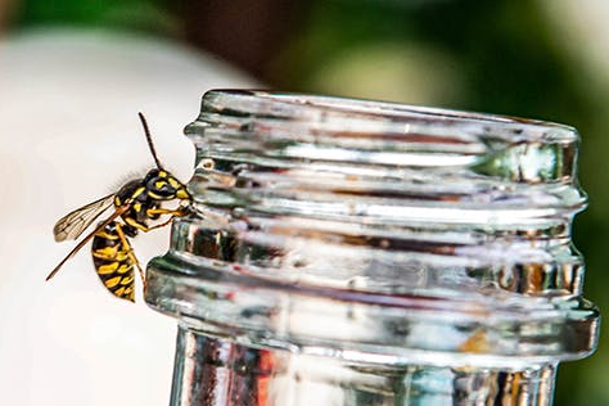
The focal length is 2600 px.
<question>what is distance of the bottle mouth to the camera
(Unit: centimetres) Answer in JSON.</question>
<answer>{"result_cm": 17.3}</answer>
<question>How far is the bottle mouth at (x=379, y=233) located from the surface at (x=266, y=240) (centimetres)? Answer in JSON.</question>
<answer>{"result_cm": 0.8}</answer>
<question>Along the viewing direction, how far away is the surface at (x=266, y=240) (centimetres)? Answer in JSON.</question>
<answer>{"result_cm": 17.4}</answer>
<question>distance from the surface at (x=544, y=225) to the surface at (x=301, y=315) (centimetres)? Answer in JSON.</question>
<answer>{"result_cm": 1.7}</answer>
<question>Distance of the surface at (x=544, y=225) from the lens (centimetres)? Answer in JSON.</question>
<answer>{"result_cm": 17.5}</answer>
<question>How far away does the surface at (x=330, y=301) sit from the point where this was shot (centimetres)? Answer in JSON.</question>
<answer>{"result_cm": 17.3}</answer>
